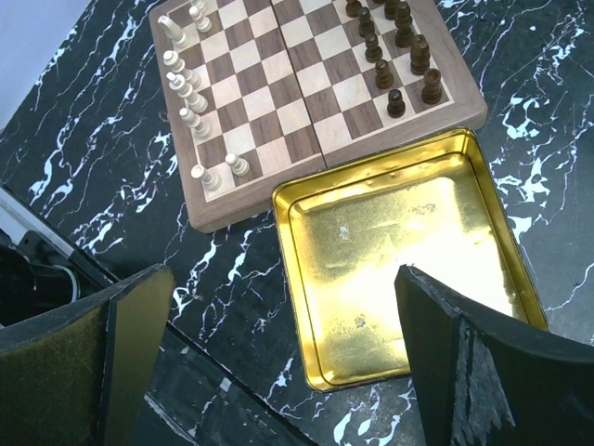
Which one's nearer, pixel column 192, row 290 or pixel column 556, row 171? pixel column 556, row 171
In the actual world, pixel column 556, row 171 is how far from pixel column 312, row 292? 22.8 centimeters
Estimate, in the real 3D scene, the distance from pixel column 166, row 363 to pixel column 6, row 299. 15.0 centimeters
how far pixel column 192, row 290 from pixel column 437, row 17 34.8 centimeters
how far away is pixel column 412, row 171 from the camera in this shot 35.3 centimeters
